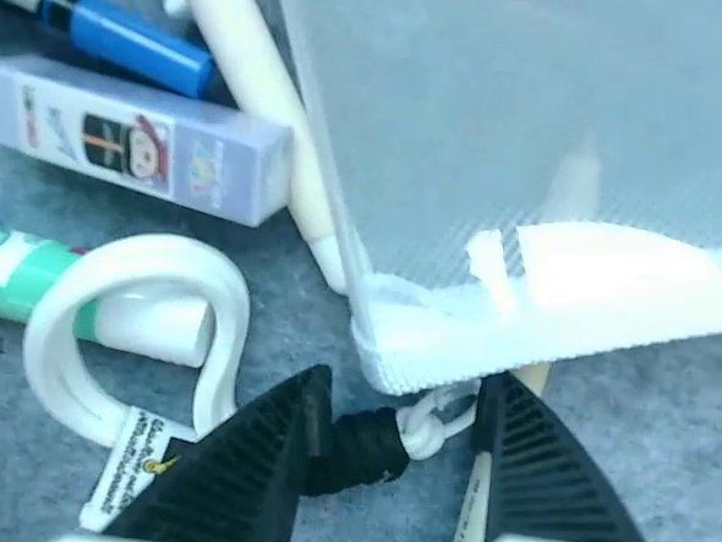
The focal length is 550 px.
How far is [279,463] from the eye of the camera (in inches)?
3.80

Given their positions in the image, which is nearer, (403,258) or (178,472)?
(178,472)

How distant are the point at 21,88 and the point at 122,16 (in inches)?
0.95

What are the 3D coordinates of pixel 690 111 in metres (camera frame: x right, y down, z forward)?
(0.069, -0.033, 0.115)

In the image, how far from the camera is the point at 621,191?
12.1cm

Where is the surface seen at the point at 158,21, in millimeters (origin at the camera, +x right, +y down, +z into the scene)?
(-42, -52, 117)

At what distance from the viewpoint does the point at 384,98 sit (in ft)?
0.386

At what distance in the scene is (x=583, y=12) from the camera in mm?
110

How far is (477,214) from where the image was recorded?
12.4cm

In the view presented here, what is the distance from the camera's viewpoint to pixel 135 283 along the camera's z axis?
12.2 centimetres

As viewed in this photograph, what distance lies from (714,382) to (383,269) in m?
0.085

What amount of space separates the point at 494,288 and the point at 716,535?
0.317 ft

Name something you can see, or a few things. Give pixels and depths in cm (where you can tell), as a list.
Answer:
- white loop strap (224,306): 12.7 cm
- pouch (512,146): 11.9 cm
- black cord (359,450)

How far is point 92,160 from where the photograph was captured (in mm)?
110

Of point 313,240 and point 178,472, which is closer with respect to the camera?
point 178,472

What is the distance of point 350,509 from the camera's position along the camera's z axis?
0.153 m

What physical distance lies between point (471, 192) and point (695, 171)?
0.048m
